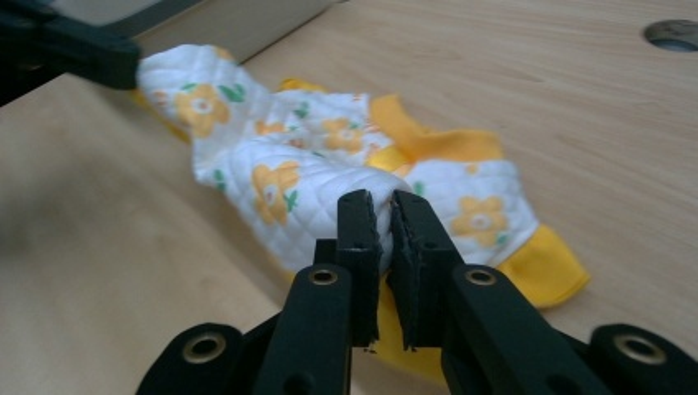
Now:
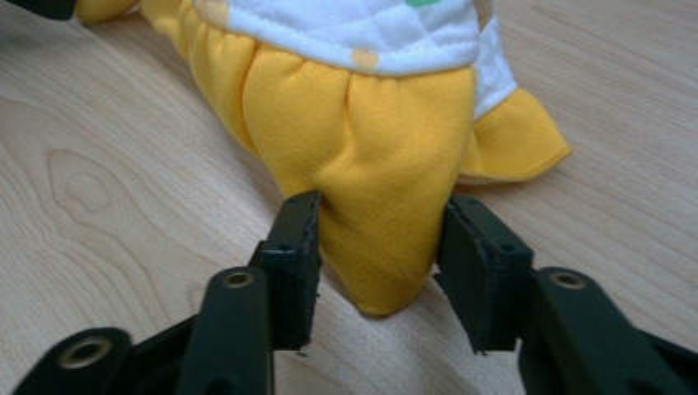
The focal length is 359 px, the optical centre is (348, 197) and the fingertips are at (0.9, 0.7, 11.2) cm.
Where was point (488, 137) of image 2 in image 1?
[521, 269]
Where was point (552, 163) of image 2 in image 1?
[577, 288]
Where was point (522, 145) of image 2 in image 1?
[549, 275]
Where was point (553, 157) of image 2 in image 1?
[576, 283]
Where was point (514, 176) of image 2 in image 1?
[547, 302]
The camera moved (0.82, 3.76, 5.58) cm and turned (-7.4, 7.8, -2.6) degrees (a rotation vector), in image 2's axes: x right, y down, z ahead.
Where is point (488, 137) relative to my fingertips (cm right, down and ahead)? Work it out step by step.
Same point in image 1: (521, 269)
Lens distortion: small
Corrected for the turn = (521, 269) rotated by (7.4, -7.8, 2.6) degrees = (460, 225)
Parallax in y = 225 - 137 = 88 px
Pixels from centre = 225 - 197 = 28 px
Depth = (focal length · move down - pixels from centre · move ahead) / parallax = (359 · 3.76 - 28 · 5.58) / 88 = (1349.84 - 156.24) / 88 = 1193.6 / 88 = 13.6 cm
Right of the camera = (x - centre x) · depth / focal length = (488 - 348) · 13.6 / 359 = 5.3 cm
Down from the camera = (y - centre y) · depth / focal length = (137 - 197) · 13.6 / 359 = -2.3 cm
Offset = (right, down, depth) - fingertips = (5.3, -2.3, 13.6) - (0.9, 0.7, 11.2) = (4.4, -3.0, 2.4) cm
Between the fingers? no
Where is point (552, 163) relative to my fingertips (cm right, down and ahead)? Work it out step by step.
Same point in image 1: (577, 288)
Lens distortion: small
Corrected for the turn = (577, 288) rotated by (7.4, -7.8, 2.6) degrees = (506, 244)
Parallax in y = 244 - 163 = 81 px
Pixels from centre = 244 - 197 = 47 px
Depth = (focal length · move down - pixels from centre · move ahead) / parallax = (359 · 3.76 - 47 · 5.58) / 81 = (1349.84 - 262.26) / 81 = 1087.58 / 81 = 13.4 cm
Right of the camera = (x - centre x) · depth / focal length = (552 - 348) · 13.4 / 359 = 7.6 cm
Down from the camera = (y - centre y) · depth / focal length = (163 - 197) · 13.4 / 359 = -1.3 cm
Offset = (right, down, depth) - fingertips = (7.6, -1.3, 13.4) - (0.9, 0.7, 11.2) = (6.7, -2.0, 2.2) cm
Between the fingers? no
